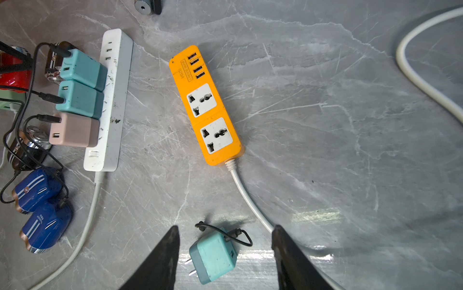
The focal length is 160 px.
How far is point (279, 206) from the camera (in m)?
0.20
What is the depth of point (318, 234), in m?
0.19
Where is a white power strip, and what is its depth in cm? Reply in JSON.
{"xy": [102, 155], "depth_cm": 24.8}
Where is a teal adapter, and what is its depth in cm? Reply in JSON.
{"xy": [81, 68], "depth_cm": 22.9}
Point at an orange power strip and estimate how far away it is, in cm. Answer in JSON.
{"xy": [221, 145], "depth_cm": 20.1}
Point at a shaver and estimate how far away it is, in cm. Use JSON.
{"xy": [39, 186], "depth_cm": 26.4}
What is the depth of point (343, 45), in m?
0.21
